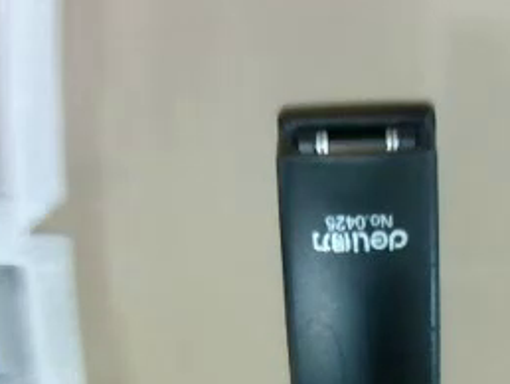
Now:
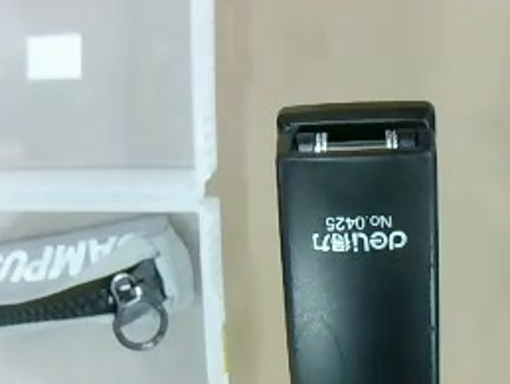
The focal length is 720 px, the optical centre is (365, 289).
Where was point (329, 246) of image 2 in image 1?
moved
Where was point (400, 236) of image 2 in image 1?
moved
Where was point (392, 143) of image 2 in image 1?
on the gripper
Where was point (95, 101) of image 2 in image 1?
out of view
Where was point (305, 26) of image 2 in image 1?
[176, 3]
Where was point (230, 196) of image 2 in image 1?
[83, 236]
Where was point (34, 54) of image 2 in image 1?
out of view
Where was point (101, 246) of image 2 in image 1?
out of view
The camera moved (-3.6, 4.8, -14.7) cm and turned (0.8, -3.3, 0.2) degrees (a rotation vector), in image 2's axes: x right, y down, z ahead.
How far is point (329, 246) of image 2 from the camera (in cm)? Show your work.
Match in image 1: it moved, so can't triangulate
Depth: about 11.4 cm
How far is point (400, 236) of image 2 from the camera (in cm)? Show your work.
Match in image 1: it moved, so can't triangulate
Depth: about 11.3 cm
